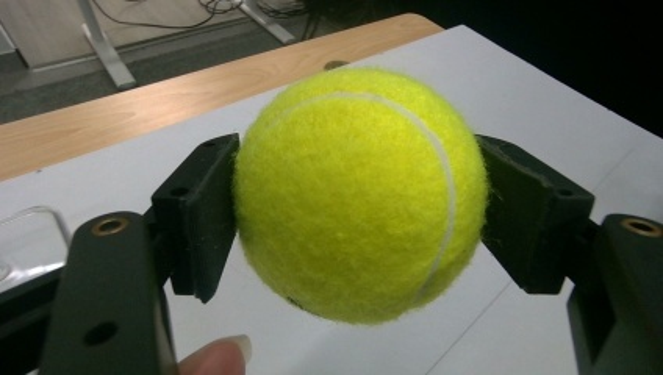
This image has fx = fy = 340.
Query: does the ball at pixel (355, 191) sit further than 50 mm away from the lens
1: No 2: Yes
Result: 2
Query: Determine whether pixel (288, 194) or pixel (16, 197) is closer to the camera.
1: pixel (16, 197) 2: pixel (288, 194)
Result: 2
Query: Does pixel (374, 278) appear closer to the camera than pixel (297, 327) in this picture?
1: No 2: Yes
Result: 2
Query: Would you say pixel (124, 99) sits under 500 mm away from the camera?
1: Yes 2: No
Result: 1
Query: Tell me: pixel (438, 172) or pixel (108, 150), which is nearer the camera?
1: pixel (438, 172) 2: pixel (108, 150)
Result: 1
